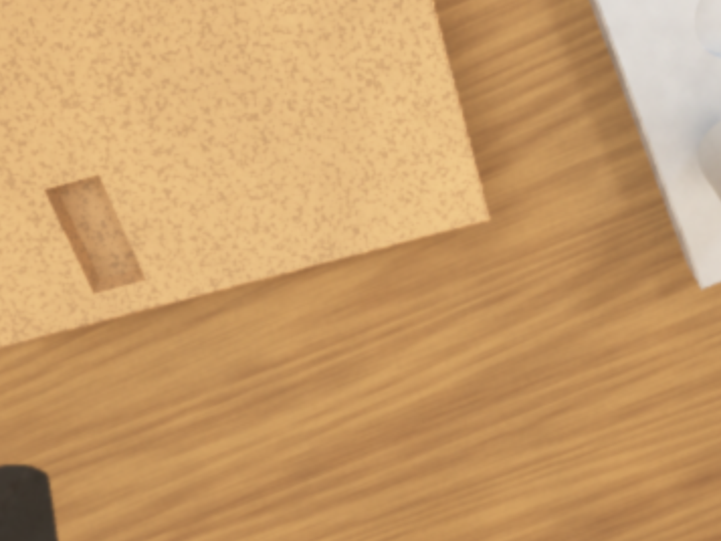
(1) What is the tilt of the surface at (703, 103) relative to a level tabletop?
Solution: 0 degrees.
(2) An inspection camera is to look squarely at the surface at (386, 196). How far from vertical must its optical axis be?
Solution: 0 degrees.
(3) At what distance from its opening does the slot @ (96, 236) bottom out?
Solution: 0.2in.
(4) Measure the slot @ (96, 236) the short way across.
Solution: 0.4in.
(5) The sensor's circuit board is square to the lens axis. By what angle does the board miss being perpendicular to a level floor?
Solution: 63 degrees.
